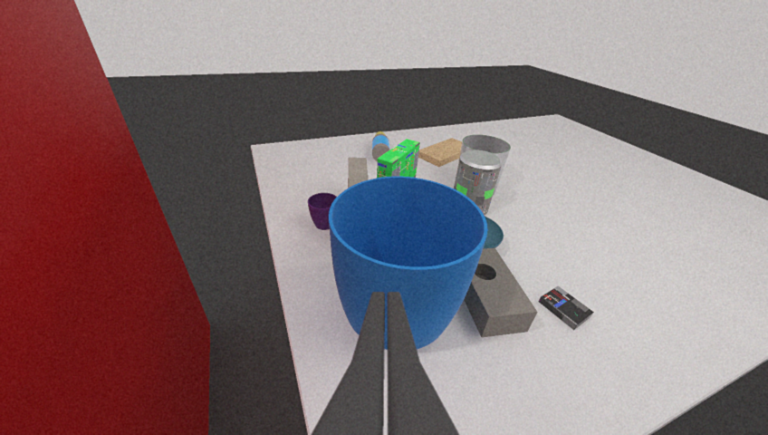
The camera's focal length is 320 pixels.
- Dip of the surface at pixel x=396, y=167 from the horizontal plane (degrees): 89
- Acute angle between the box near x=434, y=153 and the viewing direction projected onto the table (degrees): 45
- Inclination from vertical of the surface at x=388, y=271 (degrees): 1
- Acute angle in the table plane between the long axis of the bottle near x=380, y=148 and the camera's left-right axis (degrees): 88
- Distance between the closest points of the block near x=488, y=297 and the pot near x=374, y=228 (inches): 0.6
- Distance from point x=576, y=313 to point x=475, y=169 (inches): 10.3
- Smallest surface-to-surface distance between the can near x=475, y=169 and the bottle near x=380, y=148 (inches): 8.1
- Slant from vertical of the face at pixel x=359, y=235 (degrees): 5
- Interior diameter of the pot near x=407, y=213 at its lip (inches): 6.4
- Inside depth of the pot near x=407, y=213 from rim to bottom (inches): 5.8
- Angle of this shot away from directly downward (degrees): 54
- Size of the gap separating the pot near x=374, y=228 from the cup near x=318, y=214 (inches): 4.1
